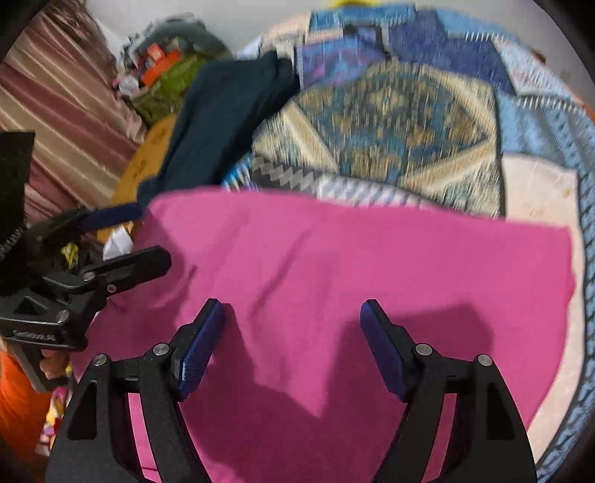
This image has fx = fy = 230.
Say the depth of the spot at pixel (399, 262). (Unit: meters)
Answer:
0.124
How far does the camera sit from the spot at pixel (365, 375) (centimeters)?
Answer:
9.4
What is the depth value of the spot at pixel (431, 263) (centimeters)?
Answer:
11.7
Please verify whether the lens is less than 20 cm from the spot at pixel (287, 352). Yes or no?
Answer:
yes
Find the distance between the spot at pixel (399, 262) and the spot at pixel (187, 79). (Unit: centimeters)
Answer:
158.4
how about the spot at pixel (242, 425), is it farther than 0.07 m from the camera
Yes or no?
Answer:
yes
